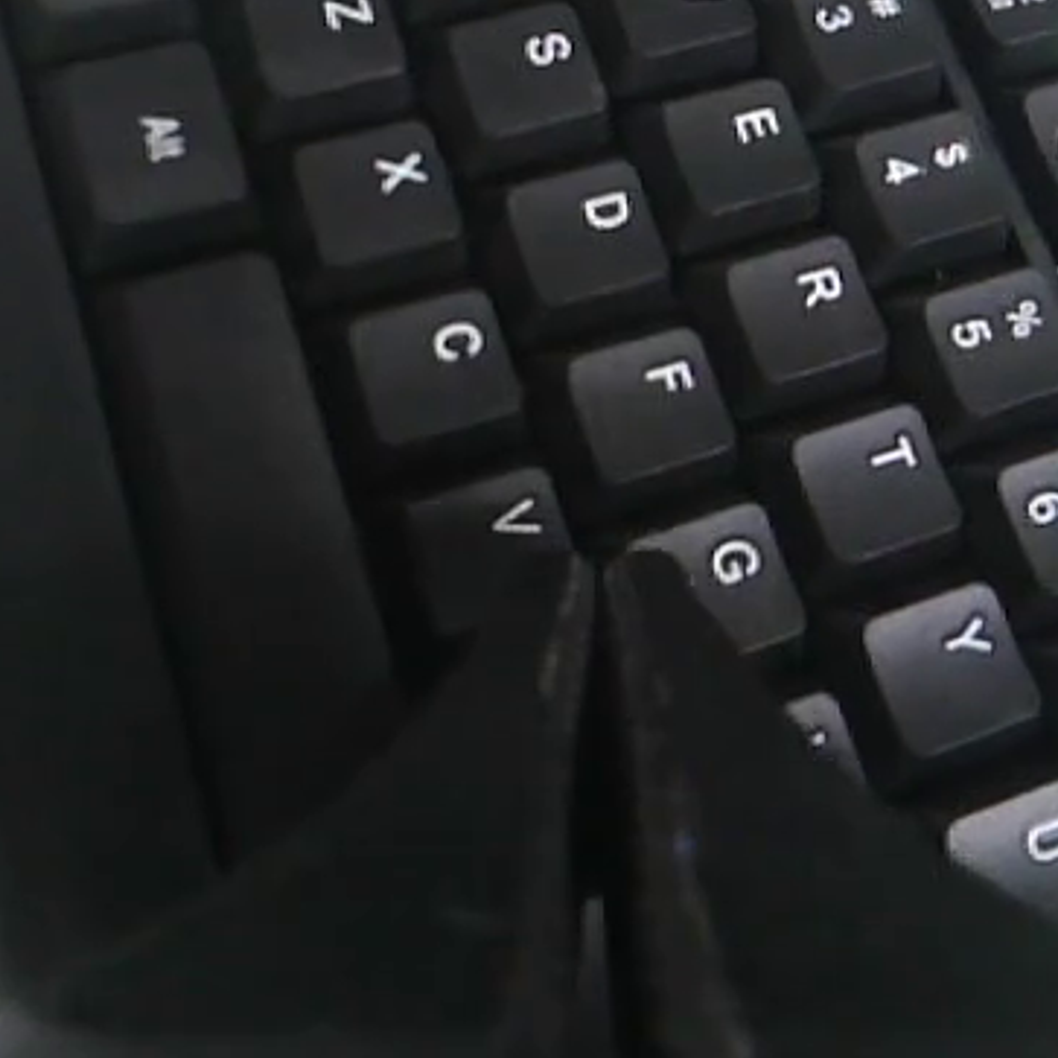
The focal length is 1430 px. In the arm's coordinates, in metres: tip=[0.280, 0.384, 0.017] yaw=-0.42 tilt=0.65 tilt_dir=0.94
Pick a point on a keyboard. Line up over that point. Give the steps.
Keyboard: at (610, 214)
Going straight down, the gripper lands at: (572, 734)
Offset right in the picture ~ 0.003 m
Offset up in the picture ~ 0.052 m
Picture right, in the arm's axes = (cos(yaw), sin(yaw)) = (cos(-0.42), sin(-0.42)) = (0.913, -0.408)
Picture up, in the arm's axes = (-sin(yaw), cos(yaw)) = (0.408, 0.913)
Move = offset right * picture right + offset up * picture up = 0.003 * (0.913, -0.408) + 0.052 * (0.408, 0.913) = (0.024, 0.046) m
Target = tip + move = (0.280, 0.384) + (0.024, 0.046) = (0.304, 0.430) m
Distance to move = sqrt(0.024**2 + 0.046**2) = 0.052 m
Lined up to begin with (within 0.02 m)? 0.052 >= 0.02, so no
